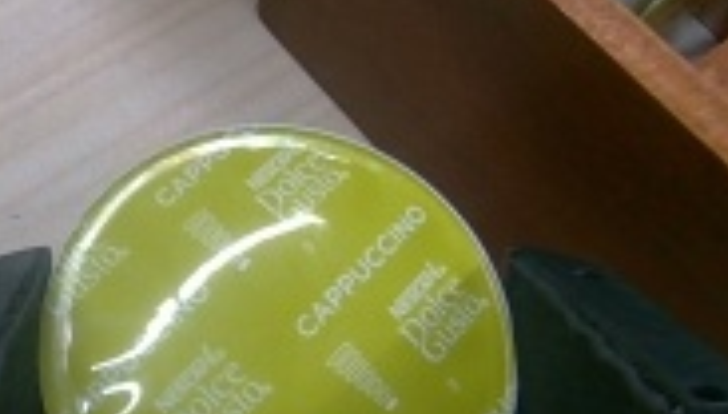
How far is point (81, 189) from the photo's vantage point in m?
0.136

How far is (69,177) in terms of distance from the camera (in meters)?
0.136

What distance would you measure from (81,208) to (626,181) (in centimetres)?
7.9

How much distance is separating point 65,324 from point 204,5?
86 mm

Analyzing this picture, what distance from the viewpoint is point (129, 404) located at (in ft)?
0.274

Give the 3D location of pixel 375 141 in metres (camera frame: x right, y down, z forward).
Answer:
(0.001, -0.011, 0.150)

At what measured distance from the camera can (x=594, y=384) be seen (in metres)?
0.083

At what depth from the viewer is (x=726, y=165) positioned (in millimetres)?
99

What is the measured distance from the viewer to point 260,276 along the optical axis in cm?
9.0

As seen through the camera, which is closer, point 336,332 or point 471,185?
point 336,332

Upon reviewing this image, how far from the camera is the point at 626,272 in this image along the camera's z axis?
110mm

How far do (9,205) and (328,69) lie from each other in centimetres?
5.8

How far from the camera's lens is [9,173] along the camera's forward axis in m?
0.134

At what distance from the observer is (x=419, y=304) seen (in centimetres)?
9.2

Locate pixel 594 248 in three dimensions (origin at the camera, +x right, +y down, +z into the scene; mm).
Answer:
(28, 5, 115)

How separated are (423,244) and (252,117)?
0.207 ft

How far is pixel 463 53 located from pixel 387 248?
0.126ft

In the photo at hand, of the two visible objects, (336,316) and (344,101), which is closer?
(336,316)

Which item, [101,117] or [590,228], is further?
[101,117]

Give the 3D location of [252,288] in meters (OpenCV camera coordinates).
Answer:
(-0.012, 0.008, 0.089)

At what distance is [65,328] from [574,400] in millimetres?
51

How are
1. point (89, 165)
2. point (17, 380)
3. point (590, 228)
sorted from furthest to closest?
1. point (89, 165)
2. point (590, 228)
3. point (17, 380)

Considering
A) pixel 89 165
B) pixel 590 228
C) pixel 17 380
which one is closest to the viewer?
pixel 17 380
